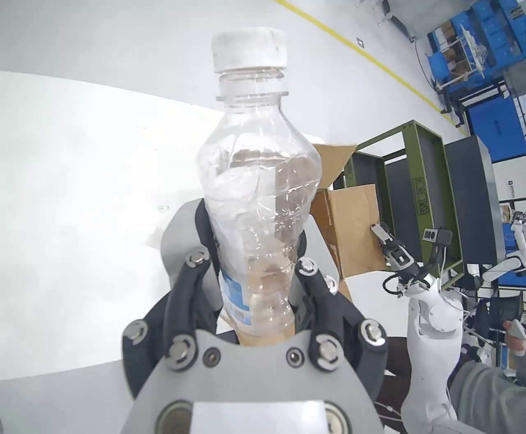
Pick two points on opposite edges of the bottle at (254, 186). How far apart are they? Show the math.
True size: about 6.0 cm
Edges: (204, 196), (320, 173)
Apparent size = sqrt((320 - 204)^2 + (196 - 173)^2) = 118 px
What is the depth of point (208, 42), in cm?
122.3
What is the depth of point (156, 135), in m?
0.46
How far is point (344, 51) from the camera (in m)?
2.04
